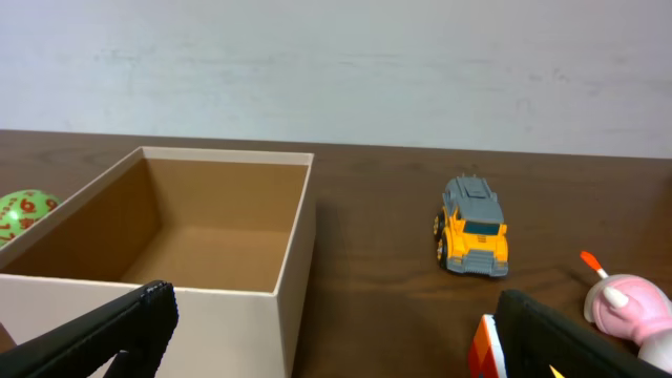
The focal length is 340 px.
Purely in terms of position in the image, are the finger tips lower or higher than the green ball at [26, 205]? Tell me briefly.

In the image, the finger tips appear lower than the green ball at [26, 205].

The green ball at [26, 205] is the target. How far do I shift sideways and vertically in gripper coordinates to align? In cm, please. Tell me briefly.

Shift 30.3 cm to the left and 8.3 cm down.

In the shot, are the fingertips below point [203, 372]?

No.

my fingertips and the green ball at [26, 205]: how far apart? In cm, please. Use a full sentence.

The separation between the fingertips and the green ball at [26, 205] measures 38.4 cm.

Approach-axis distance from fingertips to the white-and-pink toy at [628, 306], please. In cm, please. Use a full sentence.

Measured along the approach axis, the fingertips are short of the white-and-pink toy at [628, 306] by 12.7 cm.

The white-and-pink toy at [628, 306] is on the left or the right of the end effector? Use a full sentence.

The side of the gripper that the white-and-pink toy at [628, 306] is on is the right.

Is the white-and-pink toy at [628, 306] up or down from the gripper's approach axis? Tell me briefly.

It's down.

